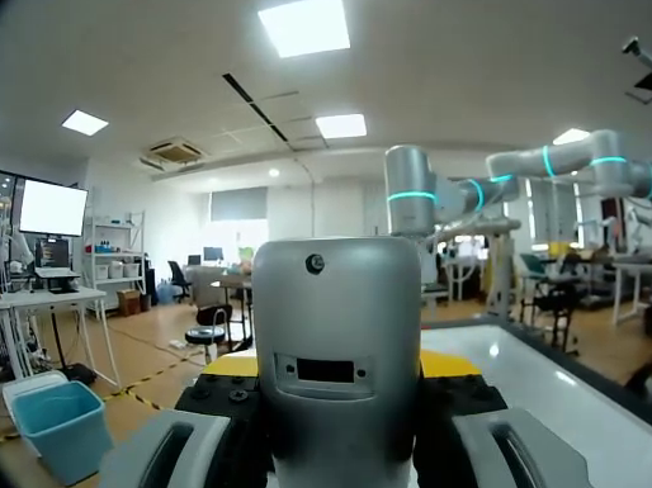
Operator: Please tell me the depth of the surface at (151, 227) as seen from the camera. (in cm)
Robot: 446.3 centimeters
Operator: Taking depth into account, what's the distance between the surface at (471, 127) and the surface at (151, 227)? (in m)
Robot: 5.710 meters
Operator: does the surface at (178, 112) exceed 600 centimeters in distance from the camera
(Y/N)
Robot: N
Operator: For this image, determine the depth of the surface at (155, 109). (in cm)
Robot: 233.9 centimeters
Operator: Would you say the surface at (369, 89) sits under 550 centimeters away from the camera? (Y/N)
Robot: Y
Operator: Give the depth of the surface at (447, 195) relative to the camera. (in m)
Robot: 0.543 meters
